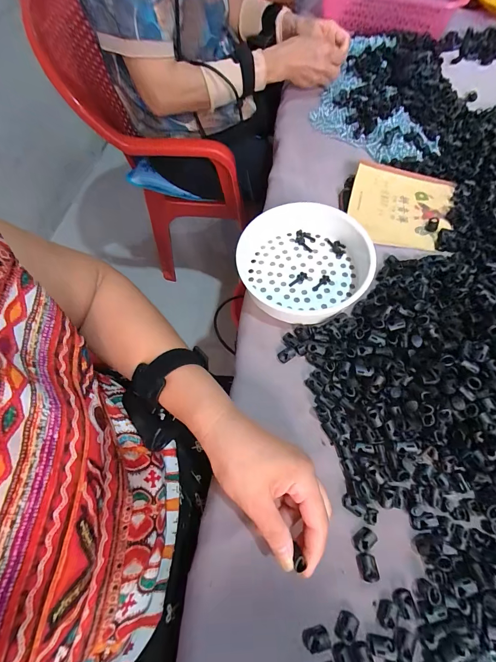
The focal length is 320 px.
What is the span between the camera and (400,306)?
0.36m

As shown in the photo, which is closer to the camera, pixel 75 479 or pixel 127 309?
pixel 75 479

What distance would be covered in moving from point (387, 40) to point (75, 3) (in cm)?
57.1

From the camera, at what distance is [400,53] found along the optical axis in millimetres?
603

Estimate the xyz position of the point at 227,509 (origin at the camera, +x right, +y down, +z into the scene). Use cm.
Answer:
(-2.0, 17.7, 31.6)

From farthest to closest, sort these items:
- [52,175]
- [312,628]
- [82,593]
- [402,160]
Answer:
1. [52,175]
2. [402,160]
3. [312,628]
4. [82,593]

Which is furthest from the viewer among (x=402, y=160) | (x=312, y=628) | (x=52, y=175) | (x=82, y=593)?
(x=52, y=175)

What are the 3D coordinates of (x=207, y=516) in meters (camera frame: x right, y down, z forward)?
(-0.040, 0.183, 0.313)

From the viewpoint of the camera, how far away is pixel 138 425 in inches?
13.35

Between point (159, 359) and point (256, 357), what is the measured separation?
12.2cm

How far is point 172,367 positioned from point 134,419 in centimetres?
8.7

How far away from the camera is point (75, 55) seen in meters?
0.64

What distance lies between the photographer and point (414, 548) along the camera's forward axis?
295 mm

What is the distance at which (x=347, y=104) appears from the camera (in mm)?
567

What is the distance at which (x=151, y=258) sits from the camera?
4.234ft

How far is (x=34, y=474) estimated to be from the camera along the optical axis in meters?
0.20

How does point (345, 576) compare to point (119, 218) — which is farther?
point (119, 218)

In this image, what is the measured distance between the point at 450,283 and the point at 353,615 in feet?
1.15

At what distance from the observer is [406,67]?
23.28 inches

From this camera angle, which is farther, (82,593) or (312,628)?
(312,628)

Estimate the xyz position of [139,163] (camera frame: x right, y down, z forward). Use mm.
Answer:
(-259, -400, 757)

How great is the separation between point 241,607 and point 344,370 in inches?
9.50

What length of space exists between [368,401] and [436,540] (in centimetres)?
13.0
